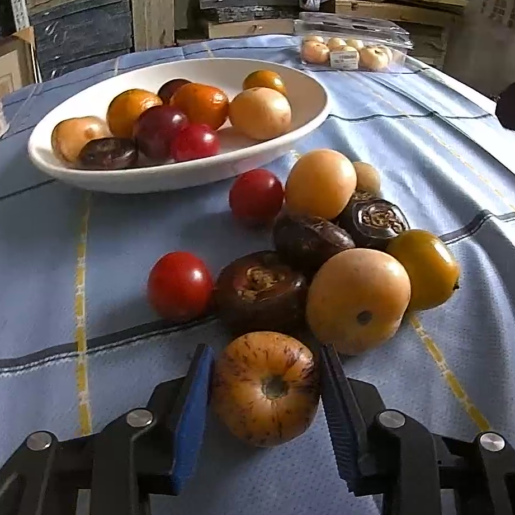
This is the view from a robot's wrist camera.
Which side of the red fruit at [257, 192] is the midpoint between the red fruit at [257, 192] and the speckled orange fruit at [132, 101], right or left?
left

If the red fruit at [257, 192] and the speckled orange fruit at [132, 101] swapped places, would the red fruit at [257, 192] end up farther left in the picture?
yes

